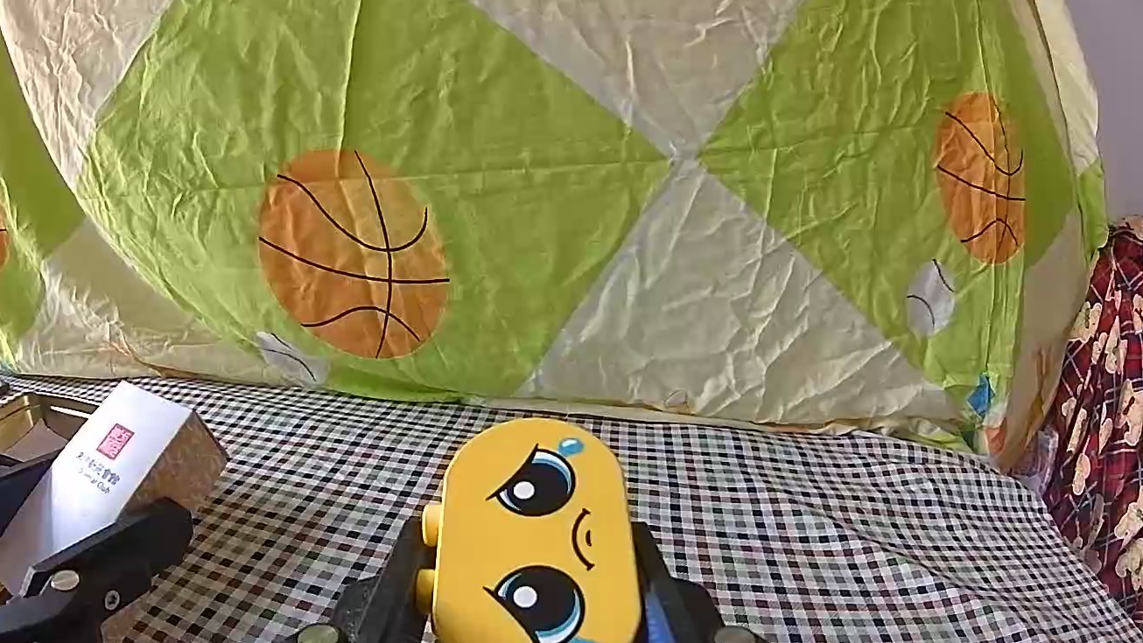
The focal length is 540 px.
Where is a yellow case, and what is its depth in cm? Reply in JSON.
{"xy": [532, 594], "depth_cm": 9.1}
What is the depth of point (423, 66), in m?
0.321
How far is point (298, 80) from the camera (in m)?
0.321
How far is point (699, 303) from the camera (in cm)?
37.7
